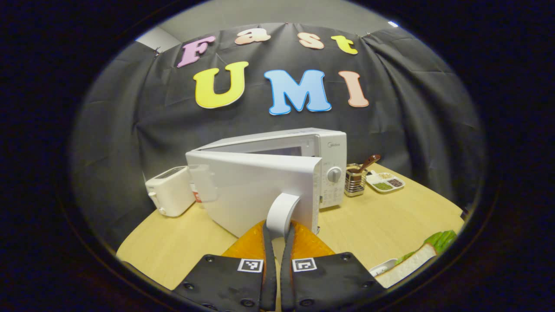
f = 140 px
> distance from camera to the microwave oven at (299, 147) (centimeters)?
35.5 cm
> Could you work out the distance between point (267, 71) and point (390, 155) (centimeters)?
104.9 cm
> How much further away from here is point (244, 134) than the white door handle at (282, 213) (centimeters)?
60.0 cm
